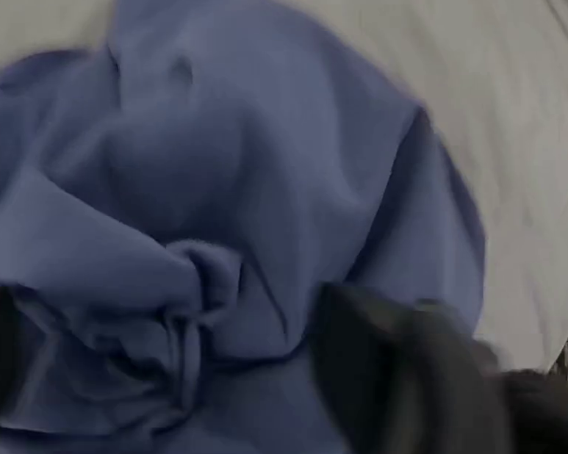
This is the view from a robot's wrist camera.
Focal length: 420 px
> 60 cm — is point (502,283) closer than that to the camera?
Yes.
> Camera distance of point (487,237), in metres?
0.264 m.
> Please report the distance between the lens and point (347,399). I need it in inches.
4.1 in.
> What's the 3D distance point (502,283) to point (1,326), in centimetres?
27.3 cm.
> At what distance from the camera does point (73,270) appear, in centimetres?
11.6 cm.
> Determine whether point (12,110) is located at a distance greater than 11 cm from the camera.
Yes.
